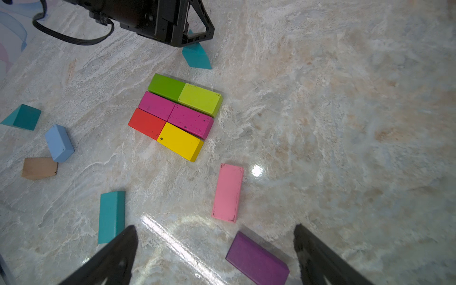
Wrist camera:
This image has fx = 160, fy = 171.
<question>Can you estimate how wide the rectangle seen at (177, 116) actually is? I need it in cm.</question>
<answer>about 2.9 cm</answer>
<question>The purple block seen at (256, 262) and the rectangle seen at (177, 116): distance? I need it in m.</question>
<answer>about 0.193 m</answer>
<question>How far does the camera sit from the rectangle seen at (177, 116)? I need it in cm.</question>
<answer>about 23.1 cm</answer>
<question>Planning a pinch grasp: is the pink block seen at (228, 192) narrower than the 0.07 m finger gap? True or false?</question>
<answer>true</answer>
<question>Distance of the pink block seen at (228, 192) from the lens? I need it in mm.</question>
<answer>about 189 mm</answer>
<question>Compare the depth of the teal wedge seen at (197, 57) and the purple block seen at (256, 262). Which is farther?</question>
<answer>the teal wedge</answer>
